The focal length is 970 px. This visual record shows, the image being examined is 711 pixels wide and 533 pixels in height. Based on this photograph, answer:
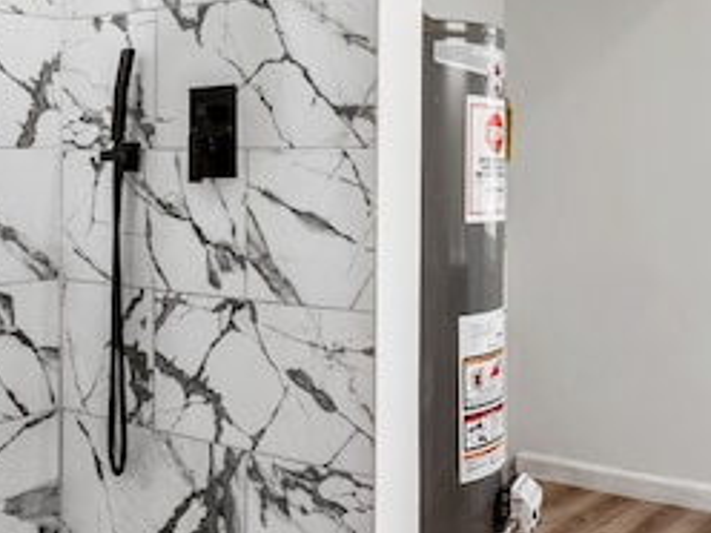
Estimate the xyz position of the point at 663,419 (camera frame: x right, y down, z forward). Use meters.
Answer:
(1.22, 0.60, 3.79)

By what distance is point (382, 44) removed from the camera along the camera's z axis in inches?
76.0

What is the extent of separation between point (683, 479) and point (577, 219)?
3.61 feet

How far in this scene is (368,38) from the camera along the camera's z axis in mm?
1939

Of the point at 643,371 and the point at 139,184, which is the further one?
the point at 643,371

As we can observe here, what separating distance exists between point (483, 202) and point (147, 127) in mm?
832

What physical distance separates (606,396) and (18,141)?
2.49 meters

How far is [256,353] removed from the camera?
2.18 meters

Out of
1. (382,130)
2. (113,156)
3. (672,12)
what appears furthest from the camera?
(672,12)

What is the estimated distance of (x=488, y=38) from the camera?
7.89ft

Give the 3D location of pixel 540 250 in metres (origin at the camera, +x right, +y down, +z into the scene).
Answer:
(0.79, -0.07, 4.09)

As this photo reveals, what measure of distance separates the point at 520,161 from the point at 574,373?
36.3 inches

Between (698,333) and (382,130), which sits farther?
(698,333)

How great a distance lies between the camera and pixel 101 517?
254 cm

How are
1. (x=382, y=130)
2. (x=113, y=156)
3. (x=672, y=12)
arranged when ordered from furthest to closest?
1. (x=672, y=12)
2. (x=113, y=156)
3. (x=382, y=130)

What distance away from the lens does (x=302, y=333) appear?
2.10m

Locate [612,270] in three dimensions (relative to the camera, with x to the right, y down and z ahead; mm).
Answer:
(1045, 17, 3876)

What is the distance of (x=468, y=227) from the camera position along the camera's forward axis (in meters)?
2.42

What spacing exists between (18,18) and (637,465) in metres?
2.79

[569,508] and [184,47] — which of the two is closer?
[184,47]

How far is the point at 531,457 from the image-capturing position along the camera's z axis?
13.7 ft

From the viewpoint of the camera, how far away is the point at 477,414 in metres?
2.49

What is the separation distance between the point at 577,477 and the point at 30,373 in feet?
7.67
